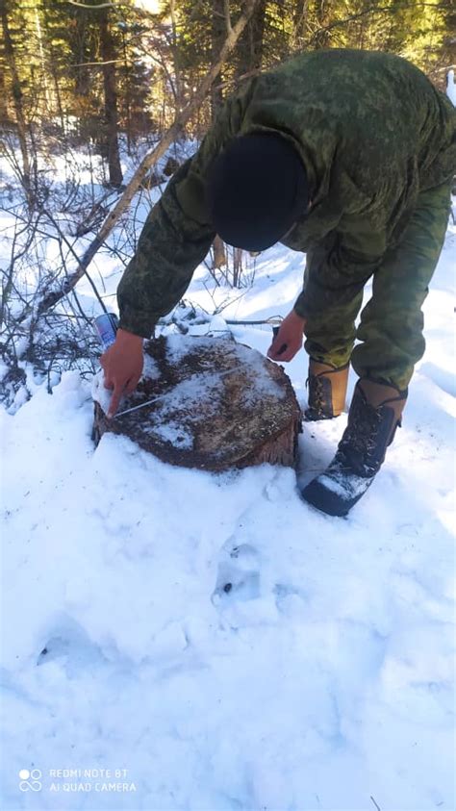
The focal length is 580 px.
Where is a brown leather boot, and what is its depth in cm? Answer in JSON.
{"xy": [359, 448], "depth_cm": 140.2}
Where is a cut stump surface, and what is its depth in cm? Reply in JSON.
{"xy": [207, 406], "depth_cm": 143.1}
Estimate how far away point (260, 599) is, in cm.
118.8
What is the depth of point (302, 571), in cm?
124.3
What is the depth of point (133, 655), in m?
1.116
